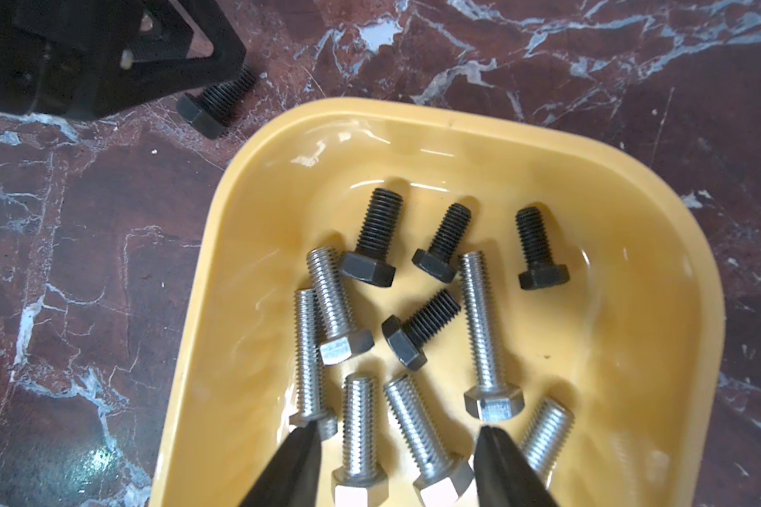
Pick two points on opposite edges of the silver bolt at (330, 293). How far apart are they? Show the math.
Physical size ≈ 4.9 cm
Opposite edges: (316, 248), (350, 358)
Apparent size = √((350 − 316)² + (358 − 248)²) = 115 px
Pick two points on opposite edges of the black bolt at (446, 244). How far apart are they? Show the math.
Physical size ≈ 3.2 cm
Opposite edges: (429, 274), (468, 210)
Apparent size = √((468 − 429)² + (274 − 210)²) = 75 px
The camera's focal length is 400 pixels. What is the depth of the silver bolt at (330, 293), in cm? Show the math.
Depth = focal length × physical size / apparent size = 400 × 4.9 / 115 = 17.0 cm
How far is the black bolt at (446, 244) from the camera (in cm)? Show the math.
Depth = focal length × physical size / apparent size = 400 × 3.2 / 75 = 17.1 cm
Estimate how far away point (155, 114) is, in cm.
22.8
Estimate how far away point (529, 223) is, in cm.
17.1
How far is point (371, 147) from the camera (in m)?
0.164
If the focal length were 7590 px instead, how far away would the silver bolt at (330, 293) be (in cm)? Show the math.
Depth = focal length × physical size / apparent size = 7590 × 4.9 / 115 = 323.4 cm
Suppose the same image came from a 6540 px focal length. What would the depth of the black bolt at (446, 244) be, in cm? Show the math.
Depth = focal length × physical size / apparent size = 6540 × 3.2 / 75 = 279.0 cm
